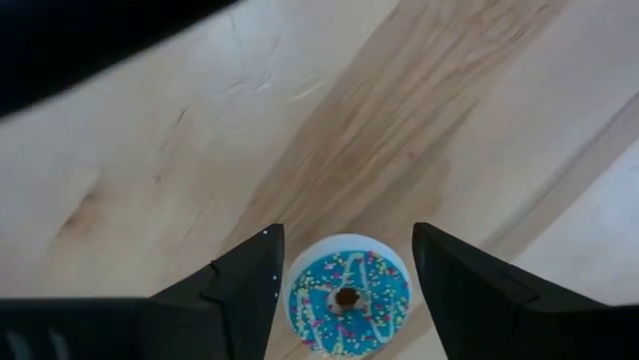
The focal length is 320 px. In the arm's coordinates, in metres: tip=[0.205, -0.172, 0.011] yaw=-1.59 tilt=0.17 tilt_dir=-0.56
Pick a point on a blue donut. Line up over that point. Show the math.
Blue donut: at (347, 298)
Spot straight below the gripper: (342, 220)
Offset right in the picture ≈ -0.001 m
Offset up in the picture ≈ -0.025 m
Picture right, in the arm's axes = (cos(yaw), sin(yaw)) = (cos(-1.59), sin(-1.59)) = (-0.019, -1.000)
Picture up, in the arm's axes = (-sin(yaw), cos(yaw)) = (1.000, -0.019)
Move = offset right × picture right + offset up × picture up = -0.001 × (-0.019, -1.000) + (-0.025) × (1.000, -0.019) = (-0.025, 0.001) m
Goal = tip + move = (0.205, -0.172) + (-0.025, 0.001) = (0.180, -0.171) m
Distance to move = √((-0.025)² + 0.001²) = 0.025 m
Lined up already (within 0.02 m)? 0.025 ≥ 0.02, so no
